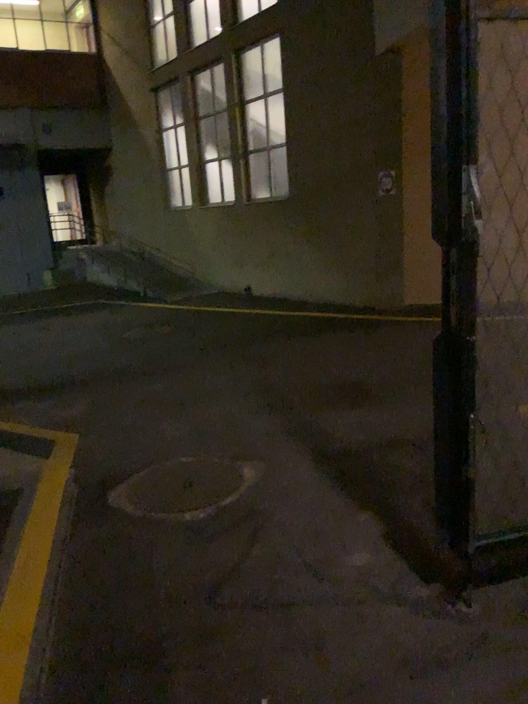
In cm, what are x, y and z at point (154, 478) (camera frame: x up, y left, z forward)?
(-81, 66, 355)

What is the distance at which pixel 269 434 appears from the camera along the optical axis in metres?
4.16

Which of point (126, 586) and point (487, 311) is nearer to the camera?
point (487, 311)

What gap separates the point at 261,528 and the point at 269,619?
2.24 feet

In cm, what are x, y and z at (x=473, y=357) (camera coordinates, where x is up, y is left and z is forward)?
(-5, -72, 201)

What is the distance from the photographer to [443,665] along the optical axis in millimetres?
1914

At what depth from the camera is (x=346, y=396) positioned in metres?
4.98

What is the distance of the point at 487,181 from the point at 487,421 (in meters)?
0.81

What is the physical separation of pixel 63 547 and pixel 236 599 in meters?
0.97

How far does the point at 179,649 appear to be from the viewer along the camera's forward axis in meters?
2.07

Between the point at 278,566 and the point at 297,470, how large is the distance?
1.02 meters

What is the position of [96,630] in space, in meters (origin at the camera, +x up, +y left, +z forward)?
(-1.08, 0.63, 2.21)

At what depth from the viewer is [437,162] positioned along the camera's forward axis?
1.88 metres

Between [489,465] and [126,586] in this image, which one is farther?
[126,586]

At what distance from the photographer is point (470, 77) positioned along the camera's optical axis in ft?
5.99

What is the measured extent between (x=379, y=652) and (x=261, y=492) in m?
1.34

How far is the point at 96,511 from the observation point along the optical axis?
318 cm

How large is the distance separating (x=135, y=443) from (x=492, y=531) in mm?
2705

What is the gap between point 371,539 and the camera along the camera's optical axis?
8.92 ft

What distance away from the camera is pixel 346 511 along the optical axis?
299 cm
